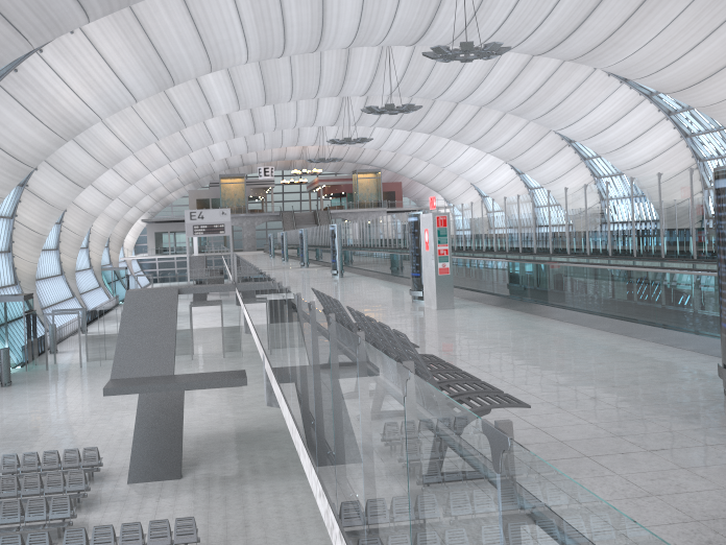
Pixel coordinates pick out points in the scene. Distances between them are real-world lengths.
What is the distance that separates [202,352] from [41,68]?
20.0 meters

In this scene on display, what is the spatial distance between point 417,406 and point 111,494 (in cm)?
2350

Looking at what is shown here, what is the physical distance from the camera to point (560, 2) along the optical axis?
45.5m

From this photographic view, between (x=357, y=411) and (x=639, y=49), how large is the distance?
4908cm

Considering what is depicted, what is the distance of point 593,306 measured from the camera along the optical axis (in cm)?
1324

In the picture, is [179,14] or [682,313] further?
[179,14]

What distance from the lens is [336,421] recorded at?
4685 mm

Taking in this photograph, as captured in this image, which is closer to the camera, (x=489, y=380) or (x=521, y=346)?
(x=489, y=380)

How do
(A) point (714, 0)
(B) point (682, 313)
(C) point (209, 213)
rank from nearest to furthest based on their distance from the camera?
1. (B) point (682, 313)
2. (C) point (209, 213)
3. (A) point (714, 0)

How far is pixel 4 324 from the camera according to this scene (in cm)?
4984

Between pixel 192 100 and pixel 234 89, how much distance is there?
9.52 feet

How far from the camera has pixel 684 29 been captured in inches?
1840

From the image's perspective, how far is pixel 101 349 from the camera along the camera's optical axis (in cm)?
5062

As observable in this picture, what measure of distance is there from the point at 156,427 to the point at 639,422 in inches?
914

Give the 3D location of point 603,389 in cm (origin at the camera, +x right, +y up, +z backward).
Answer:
(212, -103, -820)

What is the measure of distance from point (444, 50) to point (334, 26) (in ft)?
28.0

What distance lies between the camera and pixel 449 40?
50222 mm

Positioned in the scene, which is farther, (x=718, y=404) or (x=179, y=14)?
(x=179, y=14)

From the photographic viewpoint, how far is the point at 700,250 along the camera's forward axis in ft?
43.0

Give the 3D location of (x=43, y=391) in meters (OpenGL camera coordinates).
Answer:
(-14.64, -5.40, -42.94)

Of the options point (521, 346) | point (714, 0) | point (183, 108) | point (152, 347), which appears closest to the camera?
point (521, 346)

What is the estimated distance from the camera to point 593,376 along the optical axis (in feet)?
29.4

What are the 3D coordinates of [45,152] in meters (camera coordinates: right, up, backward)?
(-15.93, 6.00, -46.45)
